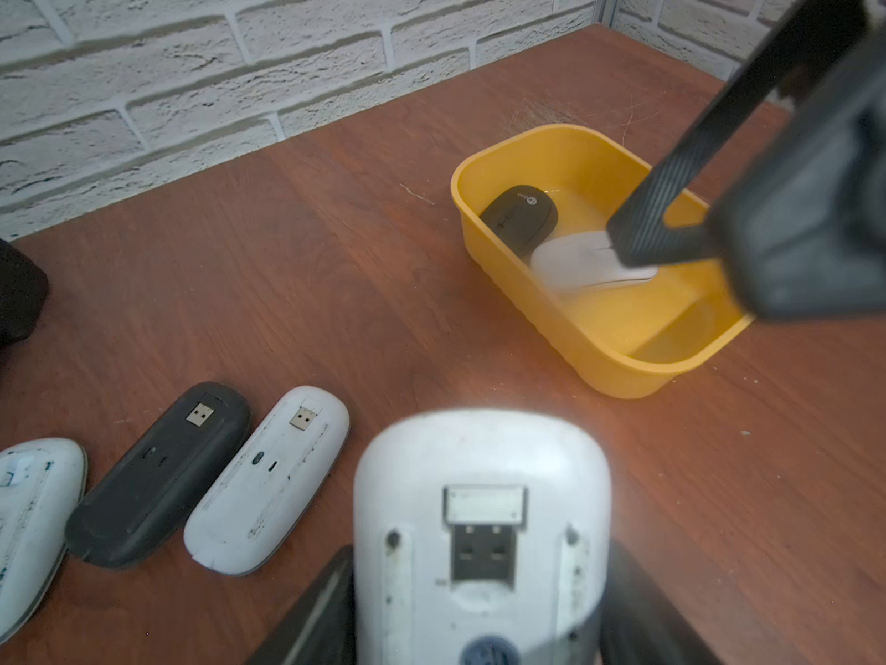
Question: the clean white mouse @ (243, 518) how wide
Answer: About 0.054 m, judging by the image.

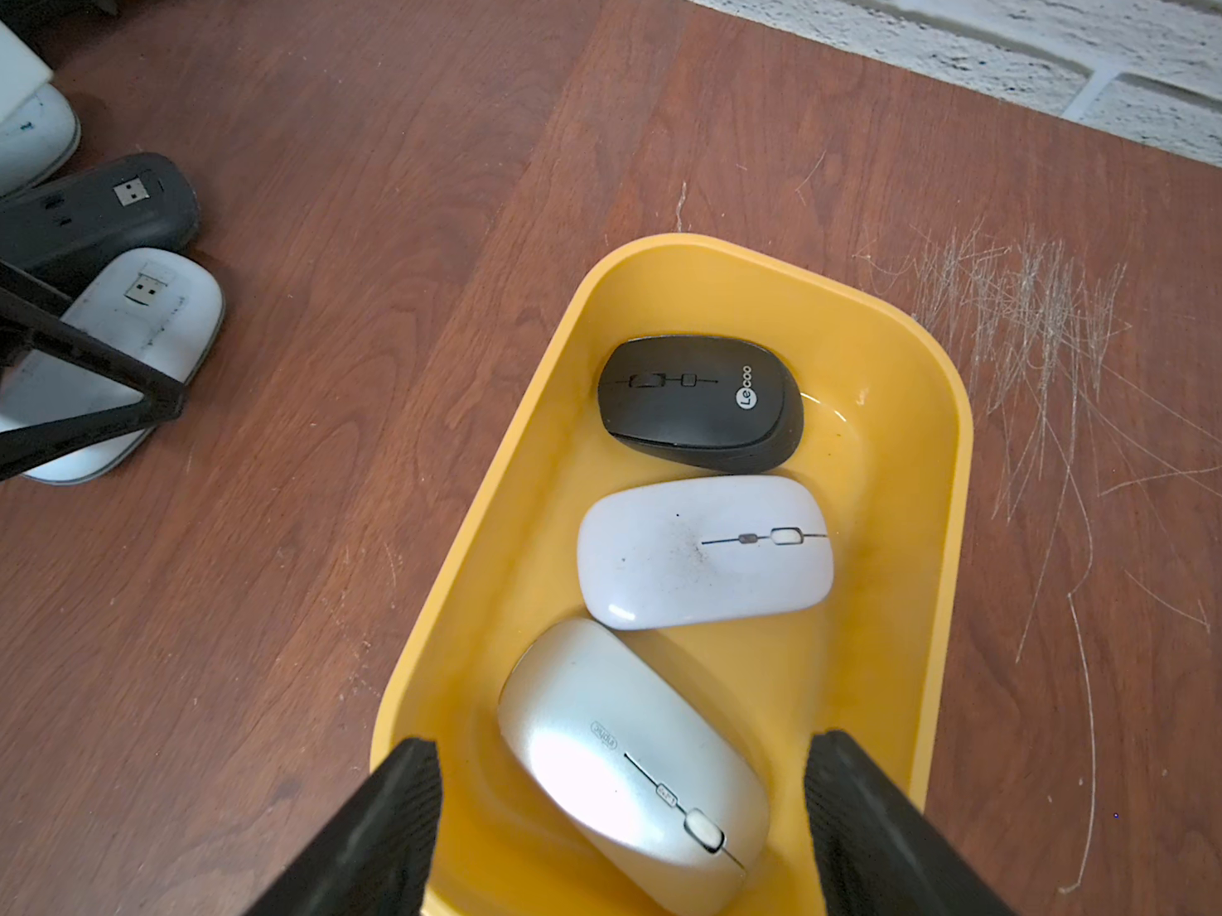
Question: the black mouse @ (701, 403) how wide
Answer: About 0.058 m, judging by the image.

